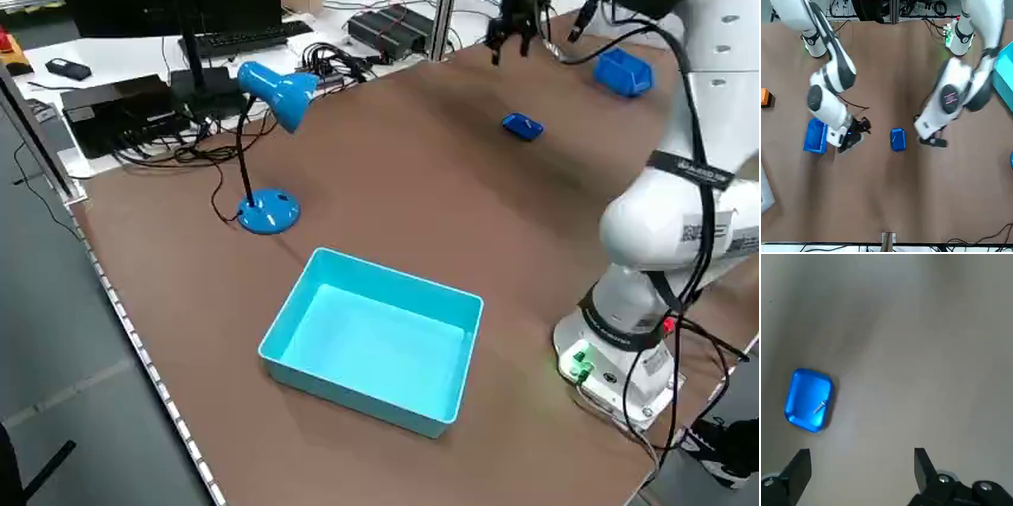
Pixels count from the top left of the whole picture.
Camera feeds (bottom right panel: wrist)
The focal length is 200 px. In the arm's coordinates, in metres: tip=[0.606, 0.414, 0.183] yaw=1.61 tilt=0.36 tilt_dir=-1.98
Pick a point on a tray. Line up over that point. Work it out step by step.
Tray: pixel (810, 400)
Spot straight below the gripper: (906, 418)
Gap right in the image: about -0.178 m
Gap up in the image: about 0.026 m
Image right, in the arm's axes = (cos(yaw), sin(yaw)) = (cos(1.61), sin(1.61)) = (-0.039, 0.999)
Image up, in the arm's axes = (-sin(yaw), cos(yaw)) = (-0.999, -0.039)
Move = gap right * image right + gap up * image up = -0.178 * (-0.039, 0.999) + 0.026 * (-0.999, -0.039) = (-0.019, -0.179) m
Goal = tip + move = (0.606, 0.414) + (-0.019, -0.179) = (0.587, 0.235) m
Length of the move = sqrt((-0.019)^2 + (-0.179)^2) = 0.180 m
Lined up before moving (within 0.02 m)? 0.180 >= 0.02, so no
